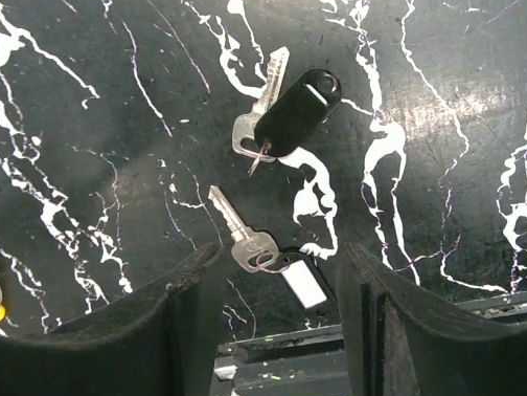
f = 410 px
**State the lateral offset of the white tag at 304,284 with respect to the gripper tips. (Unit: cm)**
right 1.6

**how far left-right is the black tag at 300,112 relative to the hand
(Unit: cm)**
right 1.4

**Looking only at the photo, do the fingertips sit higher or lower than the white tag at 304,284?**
higher

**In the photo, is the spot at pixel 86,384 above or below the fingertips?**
below

